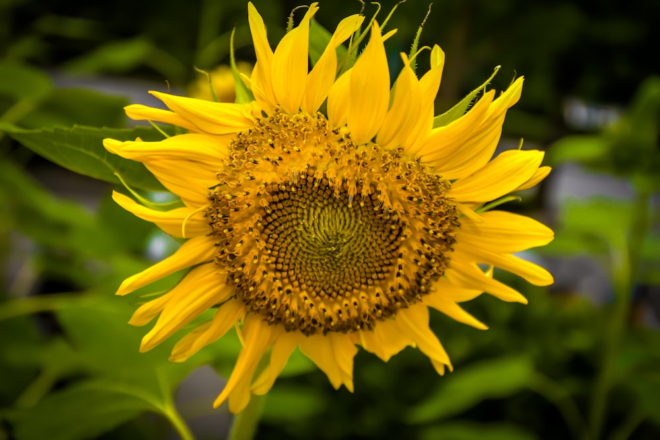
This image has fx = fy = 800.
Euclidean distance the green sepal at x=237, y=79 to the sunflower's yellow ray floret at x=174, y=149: 39mm.
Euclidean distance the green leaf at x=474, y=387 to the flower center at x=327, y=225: 292mm.
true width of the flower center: 101mm.
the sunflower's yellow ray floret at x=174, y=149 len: 47mm.
